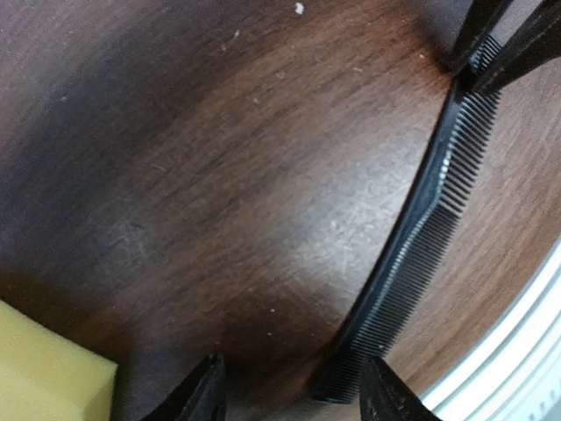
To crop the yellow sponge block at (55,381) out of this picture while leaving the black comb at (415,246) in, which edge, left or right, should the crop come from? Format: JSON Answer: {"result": "left"}
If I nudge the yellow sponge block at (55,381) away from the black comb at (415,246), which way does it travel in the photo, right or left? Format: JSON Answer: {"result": "left"}
